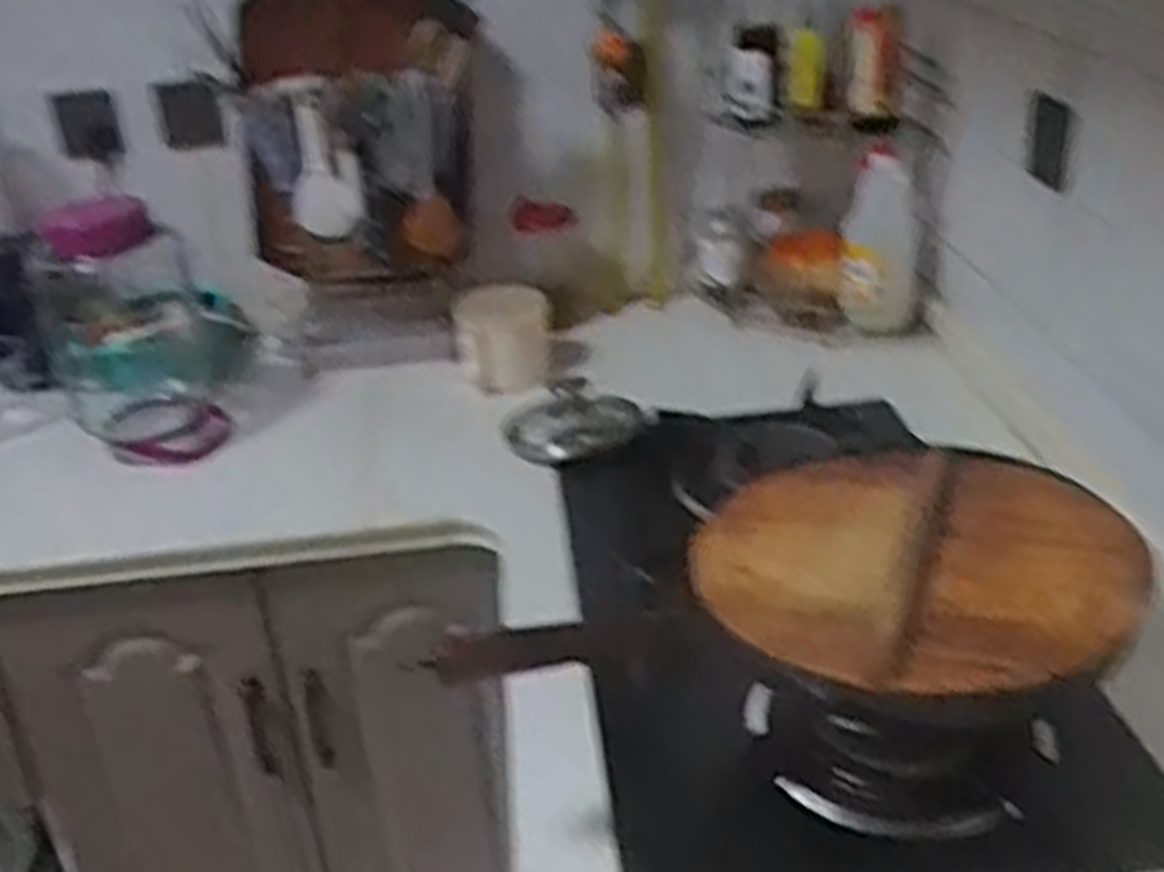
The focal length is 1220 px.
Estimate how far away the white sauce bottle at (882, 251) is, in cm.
159.1
